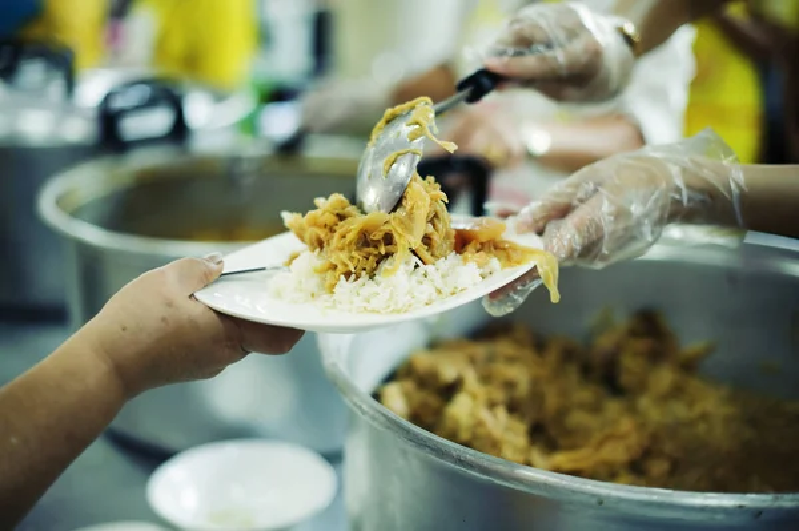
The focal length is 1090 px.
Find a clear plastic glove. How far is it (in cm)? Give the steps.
Position in the image: (627, 206)
Opposite edges: (484, 300), (734, 159)
Size in the image = sqrt((734 - 484)**2 + (300 - 159)**2) = 287 px
Real size ~ 22.3 cm
Depth = focal length * real size / size in the image = 1090 * 22.3 / 287 = 84.7 cm
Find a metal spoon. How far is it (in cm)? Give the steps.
Position in the image: (398, 141)
Opposite edges: (357, 204), (485, 69)
Size in the image = sqrt((485 - 357)**2 + (204 - 69)**2) = 186 px
Real size ~ 13.5 cm
Depth = focal length * real size / size in the image = 1090 * 13.5 / 186 = 79.1 cm
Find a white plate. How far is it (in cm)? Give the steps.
Position in the image: (317, 316)
Opposite edges: (195, 294), (533, 265)
Size in the image = sqrt((533 - 195)**2 + (294 - 265)**2) = 339 px
Real size ~ 23.0 cm
Depth = focal length * real size / size in the image = 1090 * 23.0 / 339 = 74.0 cm
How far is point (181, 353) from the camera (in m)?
0.723
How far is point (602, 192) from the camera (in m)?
0.837
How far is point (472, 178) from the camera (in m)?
1.039
